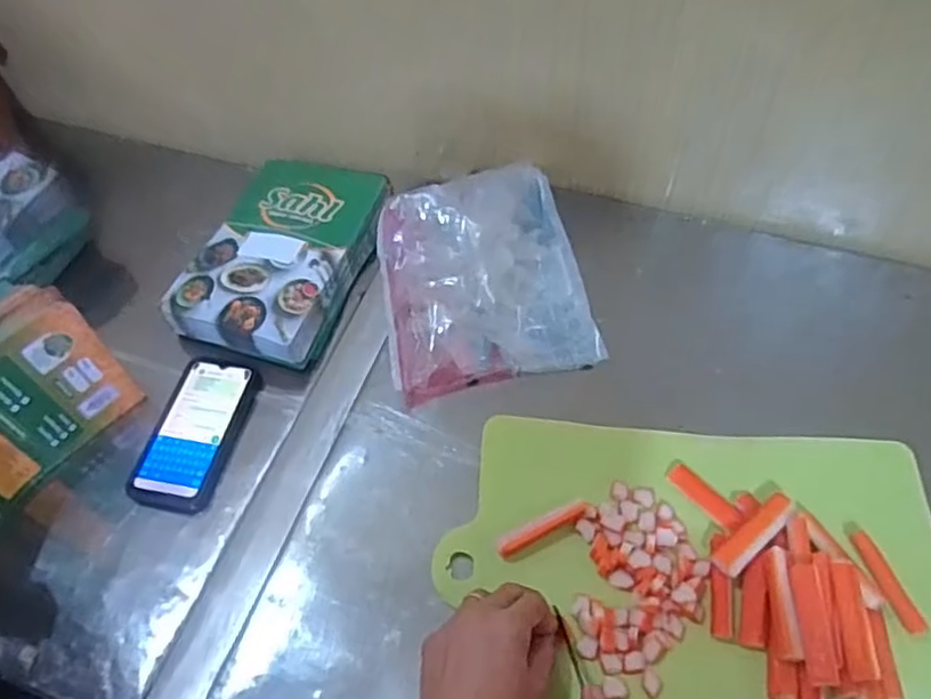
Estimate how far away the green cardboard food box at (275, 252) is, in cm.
80.0
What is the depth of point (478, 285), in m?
0.632
